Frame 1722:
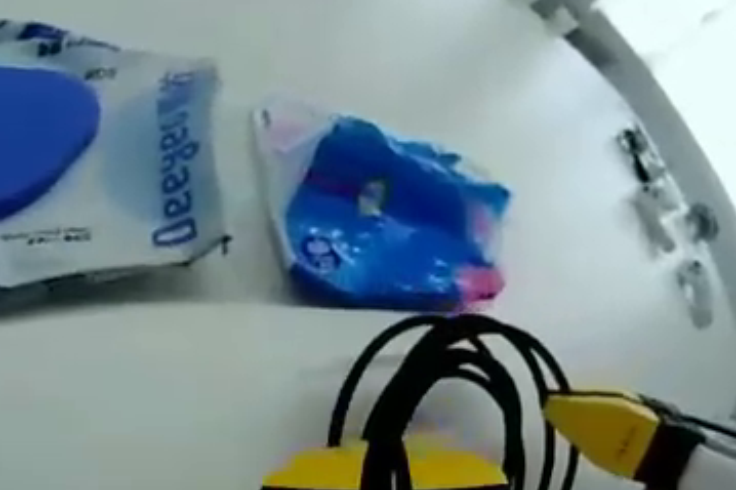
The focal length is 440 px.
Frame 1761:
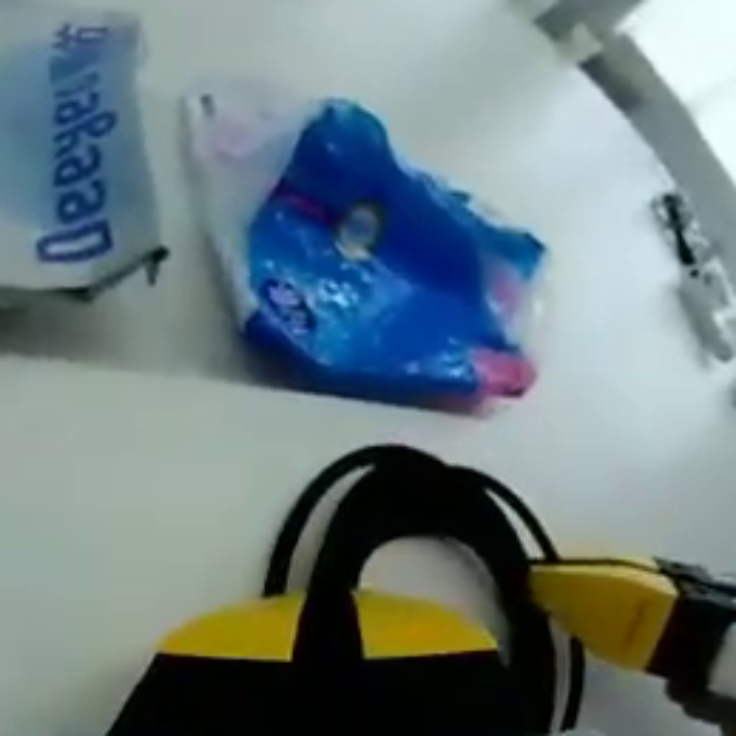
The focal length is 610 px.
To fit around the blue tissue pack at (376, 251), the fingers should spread 3 inches.
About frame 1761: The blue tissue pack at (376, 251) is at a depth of 8 inches.
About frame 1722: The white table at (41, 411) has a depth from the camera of 4 inches.
